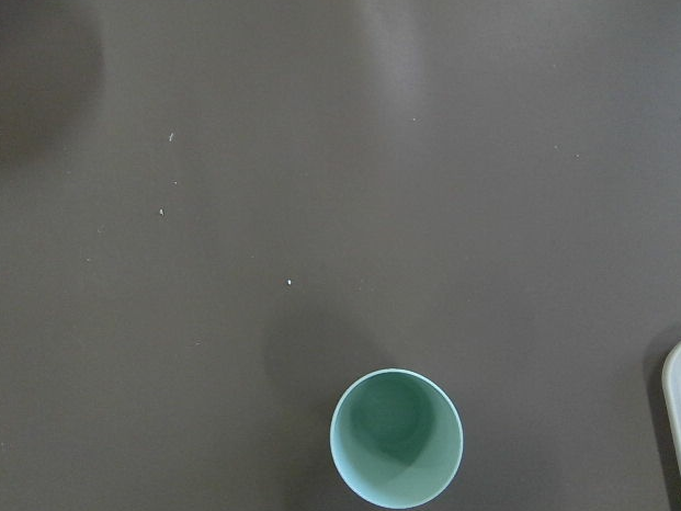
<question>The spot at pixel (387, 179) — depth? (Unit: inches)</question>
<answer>It's roughly 15 inches from the lens.</answer>
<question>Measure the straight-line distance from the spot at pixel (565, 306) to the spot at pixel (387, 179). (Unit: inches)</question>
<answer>Approximately 6 inches.</answer>
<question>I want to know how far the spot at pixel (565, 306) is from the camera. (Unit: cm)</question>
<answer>Depth: 37 centimetres.</answer>
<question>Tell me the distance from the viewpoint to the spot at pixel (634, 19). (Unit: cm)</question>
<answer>The spot at pixel (634, 19) sits about 40 centimetres away.</answer>
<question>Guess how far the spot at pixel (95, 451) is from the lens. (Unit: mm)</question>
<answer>It's roughly 380 millimetres from the lens.</answer>
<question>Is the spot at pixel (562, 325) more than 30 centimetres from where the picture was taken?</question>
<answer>yep</answer>
